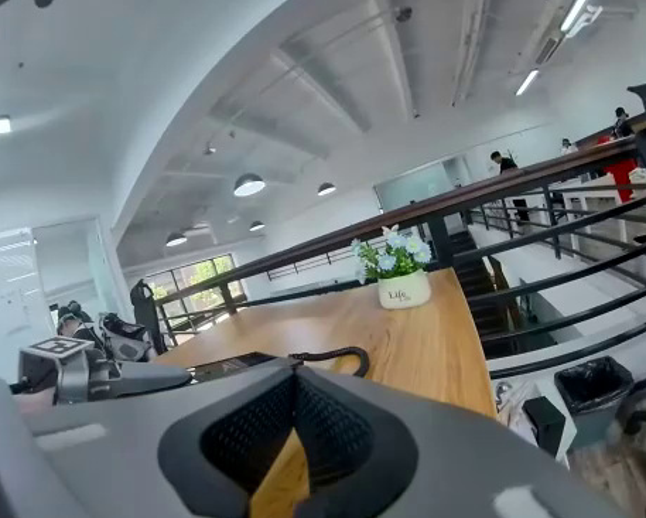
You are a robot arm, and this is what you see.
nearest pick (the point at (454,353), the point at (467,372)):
point at (467,372)
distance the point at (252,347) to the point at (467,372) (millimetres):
519
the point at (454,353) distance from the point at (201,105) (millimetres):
1816
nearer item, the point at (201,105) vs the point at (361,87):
point at (201,105)
